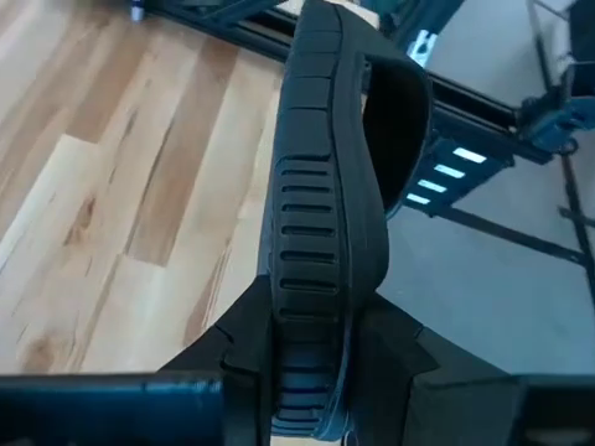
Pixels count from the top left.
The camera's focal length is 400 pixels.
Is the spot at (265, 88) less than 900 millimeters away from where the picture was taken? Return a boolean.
true
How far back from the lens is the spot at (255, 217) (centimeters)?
40.4 centimeters
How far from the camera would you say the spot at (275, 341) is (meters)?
0.079 meters
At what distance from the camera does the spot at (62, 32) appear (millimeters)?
421 millimeters
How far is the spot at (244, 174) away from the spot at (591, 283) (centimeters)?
190.6 centimeters
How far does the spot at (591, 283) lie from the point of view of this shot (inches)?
69.6 inches
